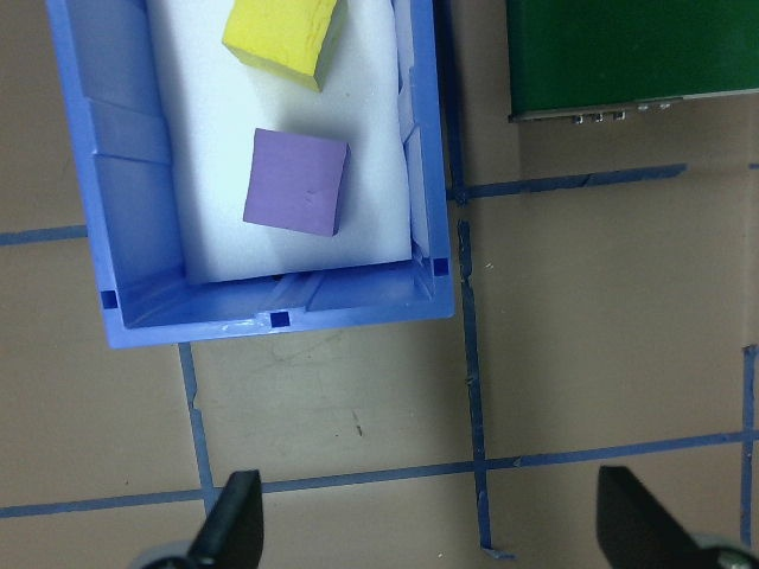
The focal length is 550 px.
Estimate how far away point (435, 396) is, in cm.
47.1
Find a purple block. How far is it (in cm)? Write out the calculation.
Position in the image: (297, 183)
Endpoints: (288, 229), (303, 135)
Apparent size = √((303 - 288)² + (229 - 135)²) = 95 px
True size ≈ 5.9 cm
Depth = focal length × true size / apparent size = 550 × 5.9 / 95 = 34.2 cm
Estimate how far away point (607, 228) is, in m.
0.446
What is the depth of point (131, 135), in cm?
33.9
